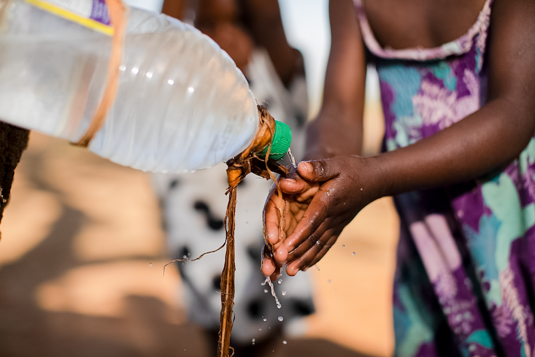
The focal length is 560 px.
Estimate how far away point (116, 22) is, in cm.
39.7
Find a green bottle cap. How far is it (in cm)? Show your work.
Pixel: (279, 141)
Edges: (272, 158), (285, 124)
Span in pixels = √((285 − 272)² + (158 − 124)²) = 36 px
Physical span ≈ 2.9 cm
Distance from the camera = focal length × physical span / span in pixels = 560 × 2.9 / 36 = 45.1 cm
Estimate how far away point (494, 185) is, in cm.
59.3
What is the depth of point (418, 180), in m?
0.561
